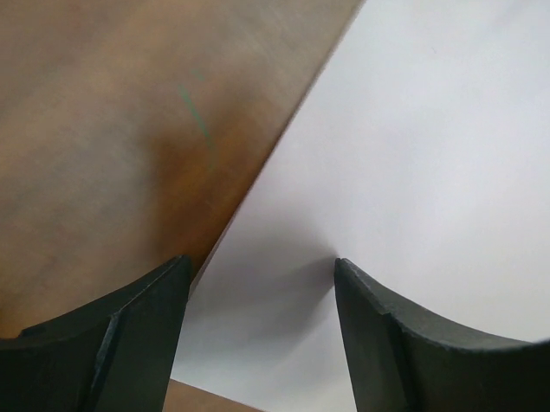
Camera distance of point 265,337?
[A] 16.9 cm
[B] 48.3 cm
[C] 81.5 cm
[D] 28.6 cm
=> A
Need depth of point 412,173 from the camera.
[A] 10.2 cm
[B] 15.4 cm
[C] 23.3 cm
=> B
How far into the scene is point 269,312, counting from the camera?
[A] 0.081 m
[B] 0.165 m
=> B
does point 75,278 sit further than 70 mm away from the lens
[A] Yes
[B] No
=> A
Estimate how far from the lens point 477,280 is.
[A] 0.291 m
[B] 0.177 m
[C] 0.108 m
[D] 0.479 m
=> B
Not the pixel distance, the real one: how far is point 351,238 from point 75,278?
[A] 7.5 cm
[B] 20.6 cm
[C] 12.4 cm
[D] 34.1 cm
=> C
